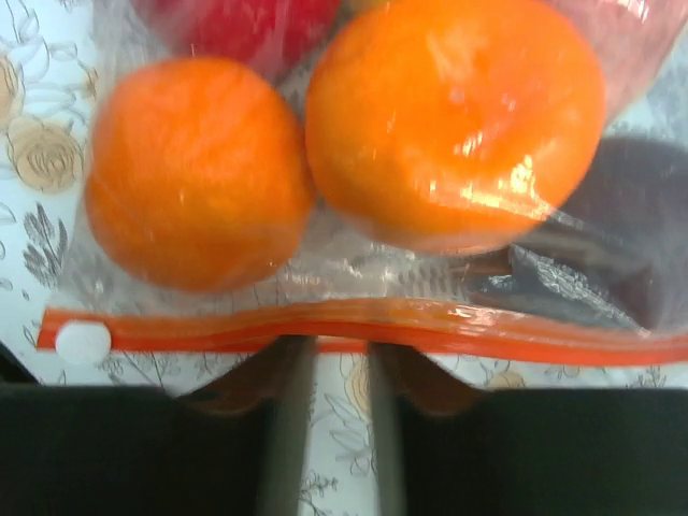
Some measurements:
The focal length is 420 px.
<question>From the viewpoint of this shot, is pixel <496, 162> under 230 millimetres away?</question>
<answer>yes</answer>
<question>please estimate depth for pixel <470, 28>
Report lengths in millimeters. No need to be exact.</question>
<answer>The depth is 116 millimetres.</answer>
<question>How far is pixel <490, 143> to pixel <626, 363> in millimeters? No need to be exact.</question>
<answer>Best guess: 160 millimetres.</answer>
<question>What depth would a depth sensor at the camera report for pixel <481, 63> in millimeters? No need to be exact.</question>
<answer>Around 117 millimetres.</answer>
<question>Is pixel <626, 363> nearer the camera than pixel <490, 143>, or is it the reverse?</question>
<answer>Pixel <490, 143> is nearer.</answer>
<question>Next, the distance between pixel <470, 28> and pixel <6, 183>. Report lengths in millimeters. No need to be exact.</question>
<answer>About 183 millimetres apart.</answer>
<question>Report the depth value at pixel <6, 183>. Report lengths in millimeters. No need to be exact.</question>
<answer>Roughly 169 millimetres.</answer>
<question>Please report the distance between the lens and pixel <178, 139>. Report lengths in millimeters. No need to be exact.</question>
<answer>About 120 millimetres from the camera.</answer>
